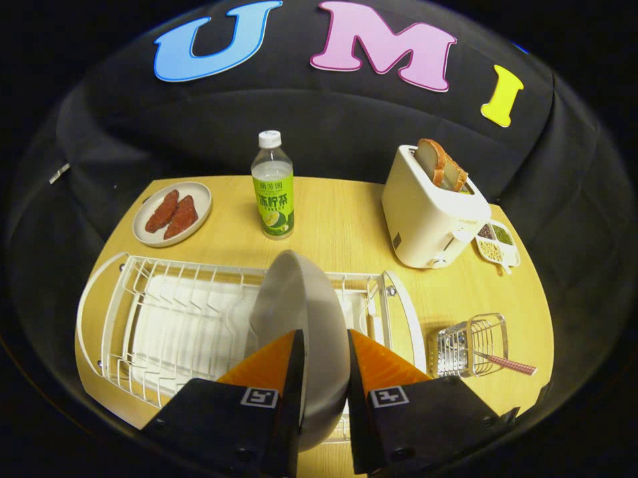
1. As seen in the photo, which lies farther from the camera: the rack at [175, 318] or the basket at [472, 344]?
Probably the rack.
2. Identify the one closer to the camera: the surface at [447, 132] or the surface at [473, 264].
The nearer one is the surface at [473, 264].
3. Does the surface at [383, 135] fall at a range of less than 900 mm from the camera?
Yes
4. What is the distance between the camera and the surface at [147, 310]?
It's roughly 265 mm from the lens.
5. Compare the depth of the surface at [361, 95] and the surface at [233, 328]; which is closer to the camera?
Should be the surface at [233, 328].
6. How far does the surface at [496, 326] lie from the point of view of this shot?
Its depth is about 280 mm.
